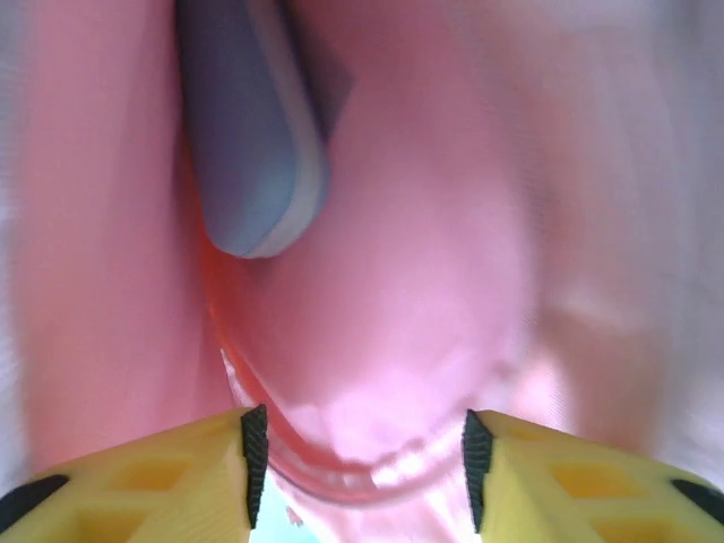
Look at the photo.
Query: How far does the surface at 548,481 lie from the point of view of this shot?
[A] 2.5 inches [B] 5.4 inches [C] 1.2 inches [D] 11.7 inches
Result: [A] 2.5 inches
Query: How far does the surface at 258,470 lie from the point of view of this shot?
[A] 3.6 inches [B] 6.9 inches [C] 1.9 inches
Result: [A] 3.6 inches
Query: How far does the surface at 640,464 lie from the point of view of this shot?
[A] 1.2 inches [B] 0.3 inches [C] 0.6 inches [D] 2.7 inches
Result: [D] 2.7 inches
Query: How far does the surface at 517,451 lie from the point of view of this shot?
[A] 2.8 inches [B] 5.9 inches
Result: [A] 2.8 inches
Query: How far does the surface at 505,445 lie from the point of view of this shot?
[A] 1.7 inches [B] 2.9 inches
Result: [B] 2.9 inches
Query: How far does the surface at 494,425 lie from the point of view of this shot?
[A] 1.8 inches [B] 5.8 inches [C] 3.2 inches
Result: [C] 3.2 inches
